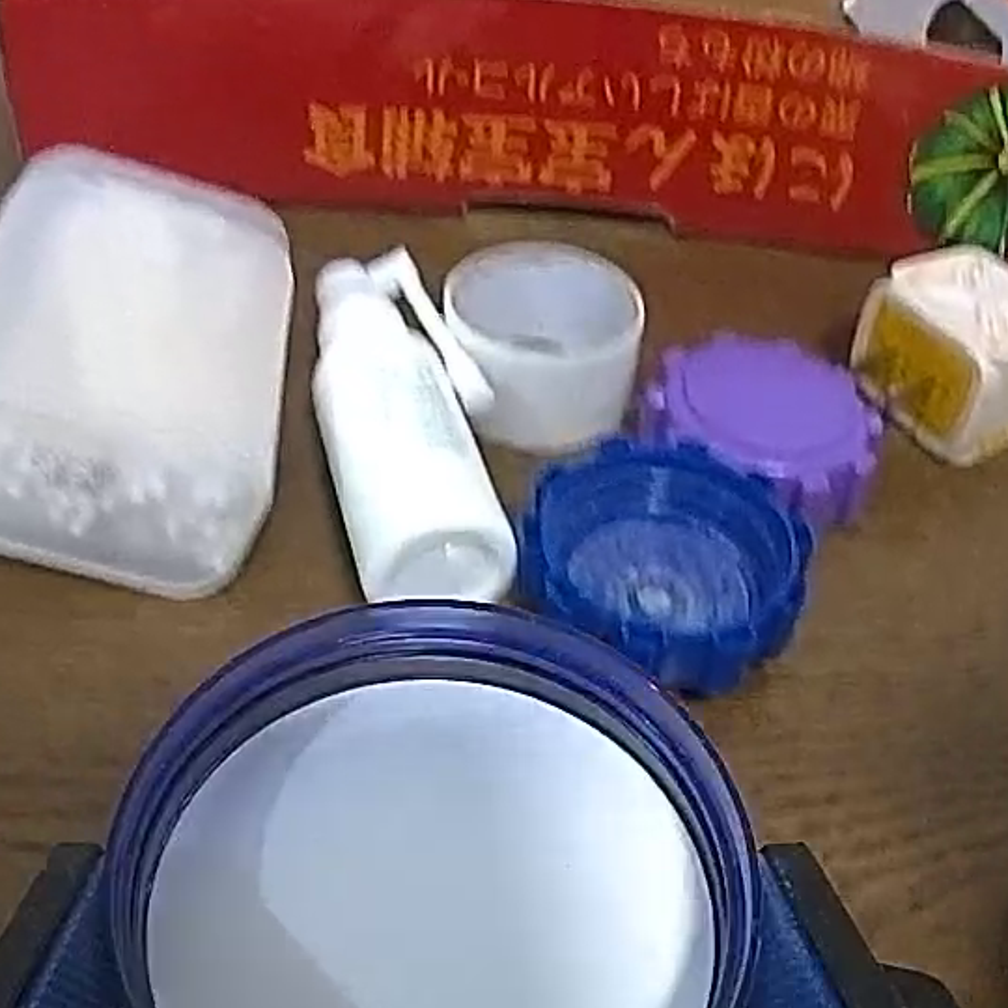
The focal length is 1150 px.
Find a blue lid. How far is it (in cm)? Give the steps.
Pixel: (658, 551)
Endpoints: (539, 478), (792, 633)
Apparent size = sqrt((792 - 539)^2 + (633 - 478)^2) = 297 px
True size: about 5.3 cm
Distance = focal length * true size / apparent size = 1150 * 5.3 / 297 = 20.5 cm
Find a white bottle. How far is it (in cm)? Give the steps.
Pixel: (409, 476)
Endpoints: (327, 454), (466, 417)
Apparent size = sqrt((466 - 327)^2 + (454 - 417)^2) = 144 px
True size: about 2.7 cm
Distance = focal length * true size / apparent size = 1150 * 2.7 / 144 = 21.6 cm
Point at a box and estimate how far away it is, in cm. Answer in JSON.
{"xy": [389, 28], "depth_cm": 27.2}
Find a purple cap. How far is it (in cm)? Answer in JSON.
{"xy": [771, 407], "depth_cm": 23.4}
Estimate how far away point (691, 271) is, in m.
0.303
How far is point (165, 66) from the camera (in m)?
0.284
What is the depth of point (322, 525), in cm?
22.9
